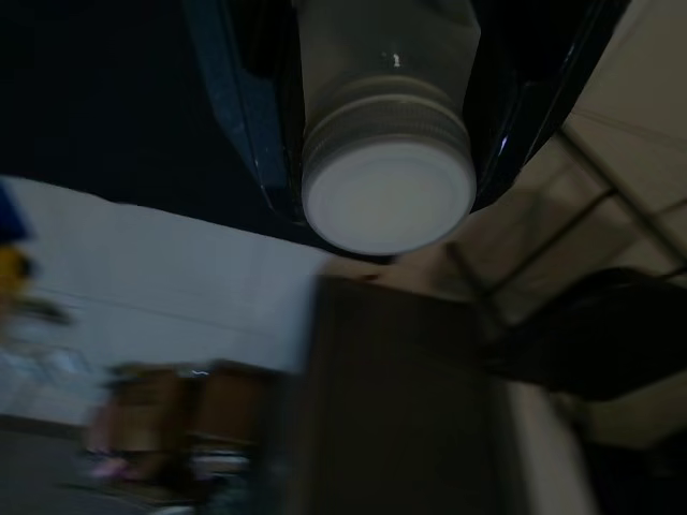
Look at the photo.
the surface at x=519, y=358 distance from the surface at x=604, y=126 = 0.538m
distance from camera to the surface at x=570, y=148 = 0.896m
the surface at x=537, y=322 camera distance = 0.841m
